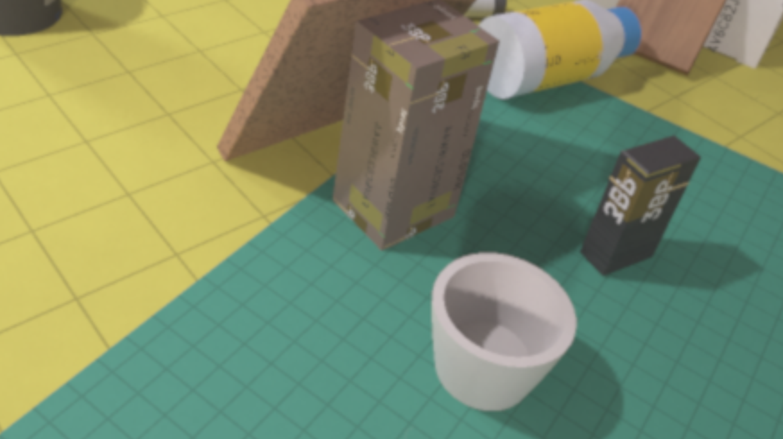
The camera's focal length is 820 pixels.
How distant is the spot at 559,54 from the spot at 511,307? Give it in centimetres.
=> 17.6
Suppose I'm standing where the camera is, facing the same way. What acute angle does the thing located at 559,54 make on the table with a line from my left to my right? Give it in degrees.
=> 30
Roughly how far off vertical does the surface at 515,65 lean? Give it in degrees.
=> 1
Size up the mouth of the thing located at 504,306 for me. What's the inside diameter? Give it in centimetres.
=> 4.4
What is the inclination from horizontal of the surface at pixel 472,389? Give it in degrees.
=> 77
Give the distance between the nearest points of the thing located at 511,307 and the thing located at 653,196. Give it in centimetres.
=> 5.5
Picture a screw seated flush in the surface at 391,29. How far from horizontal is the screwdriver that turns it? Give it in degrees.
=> 90
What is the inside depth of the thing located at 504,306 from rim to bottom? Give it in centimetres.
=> 2.8
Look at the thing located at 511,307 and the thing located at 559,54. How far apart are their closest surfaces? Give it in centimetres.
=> 15.0
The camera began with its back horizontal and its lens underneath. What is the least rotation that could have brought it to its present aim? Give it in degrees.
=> 47
